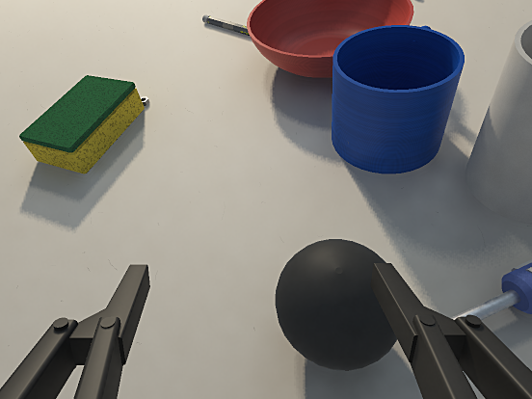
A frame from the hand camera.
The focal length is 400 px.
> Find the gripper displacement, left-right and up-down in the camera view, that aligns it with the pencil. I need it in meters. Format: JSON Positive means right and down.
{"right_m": -0.022, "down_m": -0.091}
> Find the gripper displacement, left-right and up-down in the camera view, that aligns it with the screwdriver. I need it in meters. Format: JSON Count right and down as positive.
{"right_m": 0.144, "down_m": 0.038}
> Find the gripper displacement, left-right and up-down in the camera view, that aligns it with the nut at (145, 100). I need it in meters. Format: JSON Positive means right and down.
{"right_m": -0.106, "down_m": -0.018}
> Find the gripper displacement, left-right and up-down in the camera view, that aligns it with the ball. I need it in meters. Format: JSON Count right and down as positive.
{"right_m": 0.034, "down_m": 0.023}
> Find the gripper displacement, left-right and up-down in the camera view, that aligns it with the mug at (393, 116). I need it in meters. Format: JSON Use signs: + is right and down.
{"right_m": 0.096, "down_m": -0.038}
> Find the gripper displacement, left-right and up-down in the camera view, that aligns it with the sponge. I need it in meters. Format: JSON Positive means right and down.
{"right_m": -0.148, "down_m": -0.010}
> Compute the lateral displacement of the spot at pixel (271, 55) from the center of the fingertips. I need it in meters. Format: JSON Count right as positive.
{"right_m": 0.023}
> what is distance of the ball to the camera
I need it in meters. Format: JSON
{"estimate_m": 0.183}
